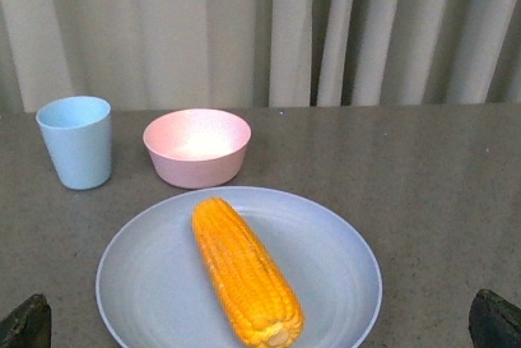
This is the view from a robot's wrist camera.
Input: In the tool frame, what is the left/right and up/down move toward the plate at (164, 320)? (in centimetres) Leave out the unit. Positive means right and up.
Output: -4.8, -21.0
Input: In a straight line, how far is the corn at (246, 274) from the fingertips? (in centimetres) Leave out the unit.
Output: 27.3
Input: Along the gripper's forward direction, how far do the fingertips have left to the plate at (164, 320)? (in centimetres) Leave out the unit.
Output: 21.1
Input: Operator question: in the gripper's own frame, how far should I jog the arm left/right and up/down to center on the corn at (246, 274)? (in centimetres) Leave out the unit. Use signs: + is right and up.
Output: 1.3, -16.8
